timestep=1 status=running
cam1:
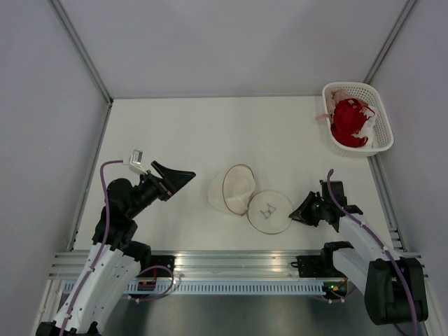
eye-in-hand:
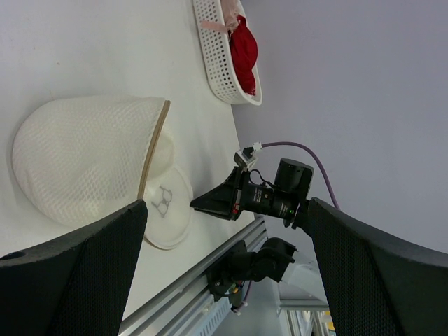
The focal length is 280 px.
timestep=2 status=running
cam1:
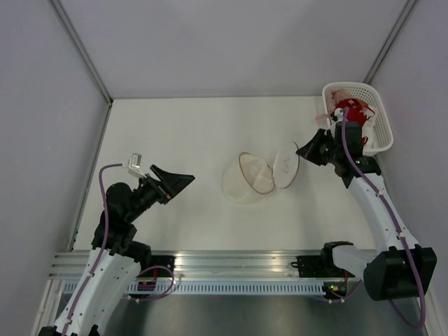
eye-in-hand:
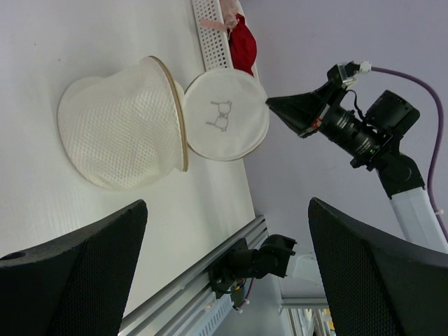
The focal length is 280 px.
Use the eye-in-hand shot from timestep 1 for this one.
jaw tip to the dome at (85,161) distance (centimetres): 21.0
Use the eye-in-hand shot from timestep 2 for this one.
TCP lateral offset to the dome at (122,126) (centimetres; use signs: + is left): 12.2
